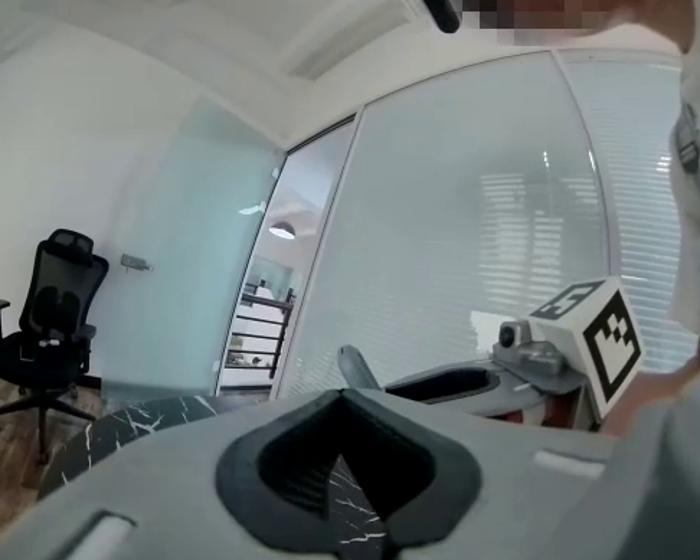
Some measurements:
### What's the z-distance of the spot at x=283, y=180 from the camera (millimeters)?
2119 mm

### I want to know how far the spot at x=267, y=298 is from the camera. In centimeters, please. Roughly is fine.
216 cm

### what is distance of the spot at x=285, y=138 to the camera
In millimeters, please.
1906 mm

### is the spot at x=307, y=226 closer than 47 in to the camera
no

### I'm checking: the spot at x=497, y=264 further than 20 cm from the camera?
yes

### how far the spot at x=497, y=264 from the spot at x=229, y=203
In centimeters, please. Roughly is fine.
180 cm

